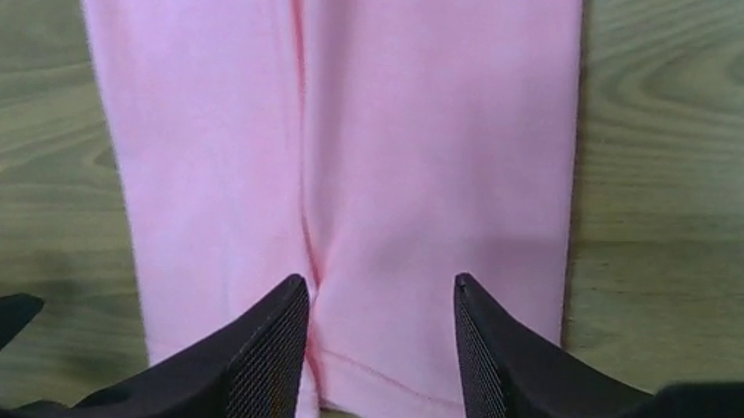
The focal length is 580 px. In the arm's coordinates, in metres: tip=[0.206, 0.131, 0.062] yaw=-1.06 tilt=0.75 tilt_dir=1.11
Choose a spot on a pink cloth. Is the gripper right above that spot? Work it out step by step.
Pink cloth: at (335, 39)
Where the gripper would land: (453, 234)
Error right in the picture ≈ -0.044 m
Error up in the picture ≈ 0.063 m
Picture right, in the arm's axes = (cos(yaw), sin(yaw)) = (cos(-1.06), sin(-1.06)) = (0.489, -0.872)
Picture up, in the arm's axes = (-sin(yaw), cos(yaw)) = (0.872, 0.489)
Move = error right * picture right + error up * picture up = -0.044 * (0.489, -0.872) + 0.063 * (0.872, 0.489) = (0.033, 0.069) m
Goal = tip + move = (0.206, 0.131) + (0.033, 0.069) = (0.239, 0.200) m
Length of the move = sqrt(0.033^2 + 0.069^2) = 0.076 m
Lined up (within 0.02 m)? 0.076 >= 0.02, so no
